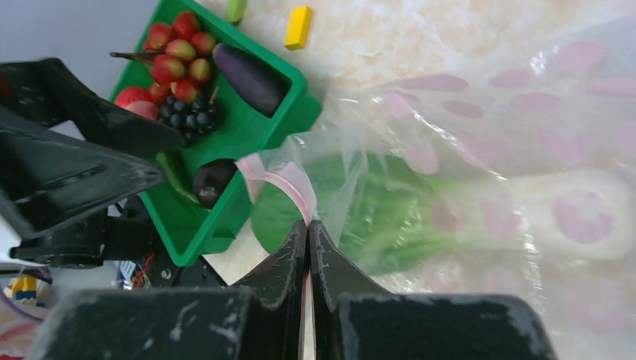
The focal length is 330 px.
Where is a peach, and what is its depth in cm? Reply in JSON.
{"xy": [135, 97], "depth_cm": 50.4}
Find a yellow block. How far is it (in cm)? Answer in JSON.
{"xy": [299, 26], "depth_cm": 39.1}
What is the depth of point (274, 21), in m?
0.44
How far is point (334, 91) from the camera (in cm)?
35.7
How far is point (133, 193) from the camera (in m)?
0.21
